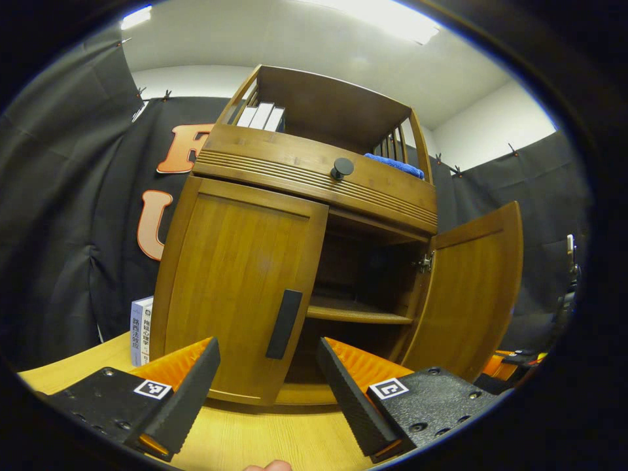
the spot at (264, 285) depth value ... 0.330 meters
farther of the spot at (167, 101) and the spot at (410, 269) ... The spot at (167, 101)
viewer distance to the spot at (324, 170) ... 0.380 meters
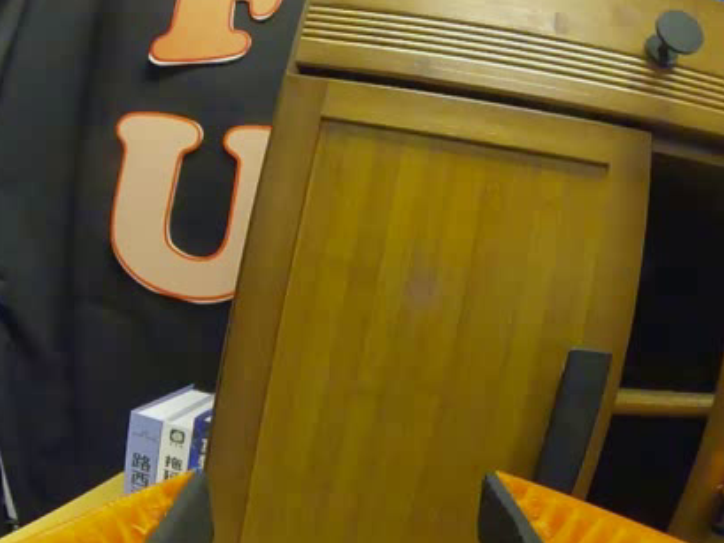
the spot at (174, 131) depth value ... 0.798 meters
farther of the spot at (213, 262) and the spot at (551, 441) ... The spot at (213, 262)
viewer distance to the spot at (489, 15) ... 0.361 meters
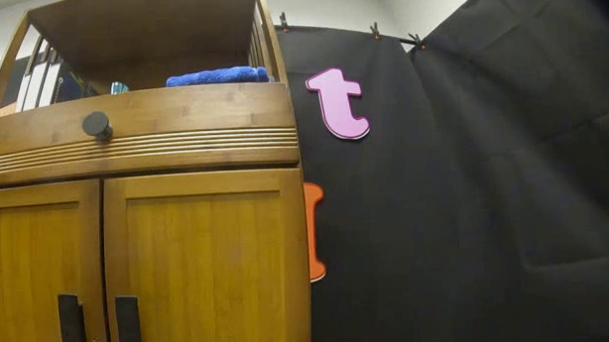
the spot at (4, 252) depth value ... 0.321 meters
farther of the spot at (153, 280) and the spot at (394, 13) ... The spot at (394, 13)
viewer distance to the spot at (114, 5) ... 0.655 meters
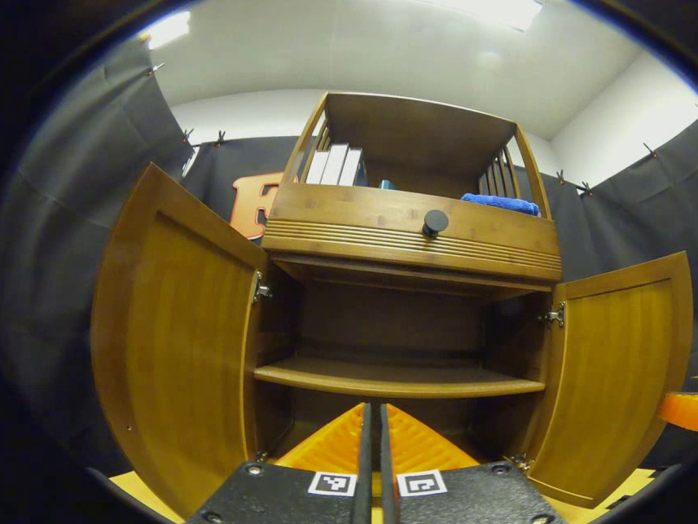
the spot at (343, 151) depth value ... 0.510 meters
farther of the spot at (470, 198) and the spot at (346, 231) ... The spot at (470, 198)
viewer distance to the spot at (520, 320) ... 0.445 meters
